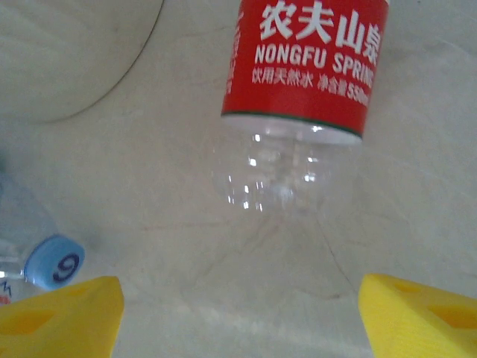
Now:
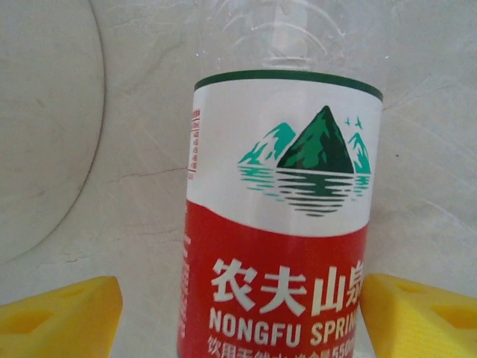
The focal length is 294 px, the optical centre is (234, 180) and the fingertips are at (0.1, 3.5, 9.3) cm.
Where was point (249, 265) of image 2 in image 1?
[290, 2]
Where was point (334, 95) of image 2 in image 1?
out of view
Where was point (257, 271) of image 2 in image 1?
[296, 6]
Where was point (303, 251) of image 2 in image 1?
out of view
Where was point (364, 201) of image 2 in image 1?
out of view
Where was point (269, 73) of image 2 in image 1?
out of view
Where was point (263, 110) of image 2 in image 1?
out of view
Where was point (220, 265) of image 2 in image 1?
[268, 9]
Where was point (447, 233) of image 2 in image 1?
[458, 67]
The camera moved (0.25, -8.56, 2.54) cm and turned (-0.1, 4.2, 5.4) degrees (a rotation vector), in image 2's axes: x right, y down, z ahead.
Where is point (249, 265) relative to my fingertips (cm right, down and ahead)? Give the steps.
Match in image 1: (290, 2)
Lens distortion: small
With the camera's turn undone = (290, 2) rotated by (0.1, -4.2, -5.4) degrees = (251, -1)
Parallax in y = -1 − 265 = -266 px
Pixels from centre = -1 − 180 = -181 px
Depth = (focal length × move down − pixels from centre × move ahead) ÷ parallax = (294 × (-8.56) − (-181) × 2.54) ÷ (-266) = (-2516.64 − (-459.74)) ÷ (-266) = -2056.9 ÷ (-266) = 7.7 cm
Right of the camera = (x − centre x) × depth ÷ focal length = (249 − 234) × 7.7 ÷ 294 = 0.4 cm
Down from the camera = (y − centre y) × depth ÷ focal length = (265 − 180) × 7.7 ÷ 294 = 2.2 cm
From the fingertips = (right, down, depth) − fingertips = (0.4, 2.2, 7.7) − (0.1, 3.5, 9.3) = (0.3, -1.3, -1.6) cm
If I closed now, would that point be between the fingertips? no
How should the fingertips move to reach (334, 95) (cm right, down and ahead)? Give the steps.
Match in image 1: out of view, so can't triangulate
Depth by eye ≈ 7.4 cm
Right of the camera = (x − centre x) × depth ÷ focal length = (334 − 234) × 7.4 ÷ 294 = 2.5 cm
Down from the camera = (y − centre y) × depth ÷ focal length = (95 − 180) × 7.4 ÷ 294 = -2.1 cm
From the fingertips = (right, down, depth) − fingertips = (2.5, -2.1, 7.4) − (0.1, 3.5, 9.3) = (2.4, -5.6, -1.9) cm
If I closed now, would that point be between the fingertips? no
